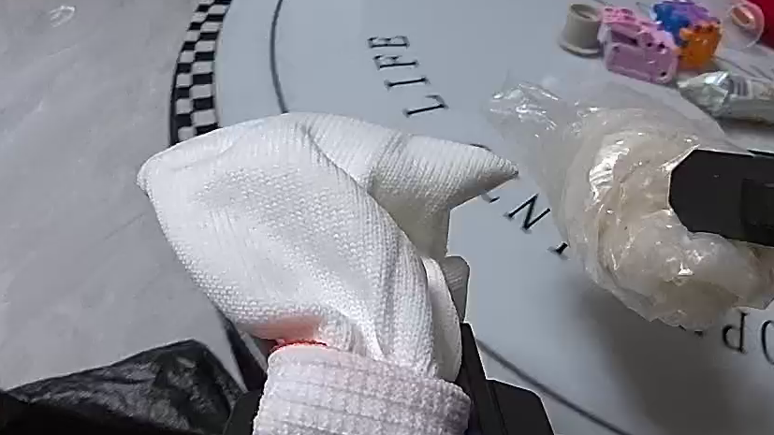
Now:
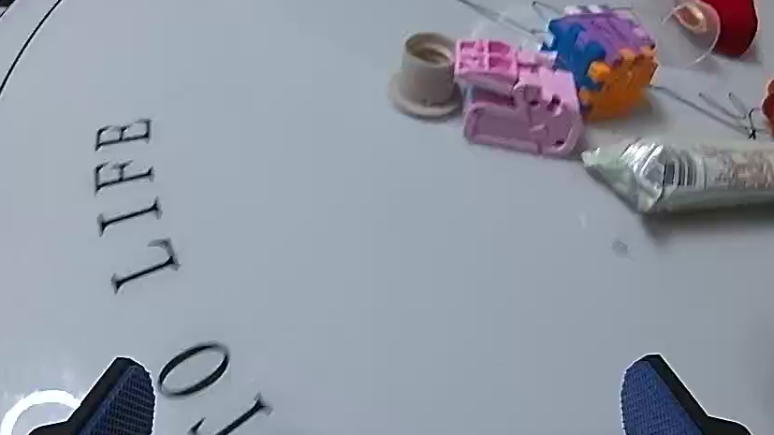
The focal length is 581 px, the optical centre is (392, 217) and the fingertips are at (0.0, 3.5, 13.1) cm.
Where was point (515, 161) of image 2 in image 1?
[637, 83]
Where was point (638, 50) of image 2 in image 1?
[709, 22]
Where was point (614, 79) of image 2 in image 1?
[695, 40]
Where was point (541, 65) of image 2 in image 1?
[652, 25]
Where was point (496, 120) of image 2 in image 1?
[626, 55]
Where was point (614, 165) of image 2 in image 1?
[698, 84]
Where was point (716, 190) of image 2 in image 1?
[761, 102]
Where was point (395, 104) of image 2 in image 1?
[561, 46]
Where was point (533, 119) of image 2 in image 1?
[649, 55]
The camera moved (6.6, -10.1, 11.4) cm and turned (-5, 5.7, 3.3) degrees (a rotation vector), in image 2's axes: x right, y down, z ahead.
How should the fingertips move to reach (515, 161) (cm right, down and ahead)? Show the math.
Same point in image 1: (637, 83)
Lens distortion: too large to triangulate
Depth ≈ 23.3 cm
Right of the camera = (x - centre x) × depth / focal length = (515 - 392) × 23.3 / 581 = 4.9 cm
Down from the camera = (y - centre y) × depth / focal length = (161 - 217) × 23.3 / 581 = -2.2 cm
From the fingertips = (right, down, depth) - fingertips = (4.9, -2.2, 23.3) - (0.0, 3.5, 13.1) = (4.9, -5.7, 10.2) cm
Between the fingers? no
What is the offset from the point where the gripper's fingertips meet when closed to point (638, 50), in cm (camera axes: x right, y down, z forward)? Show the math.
Same point in image 1: (709, 22)
Lens distortion: too large to triangulate
Depth ≈ 23.1 cm
Right of the camera ≈ 10.8 cm
Down from the camera ≈ -7.4 cm
From the fingertips = (right, down, depth) - fingertips = (10.8, -7.4, 23.1) - (0.0, 3.5, 13.1) = (10.8, -10.9, 10.0) cm
Between the fingers? no
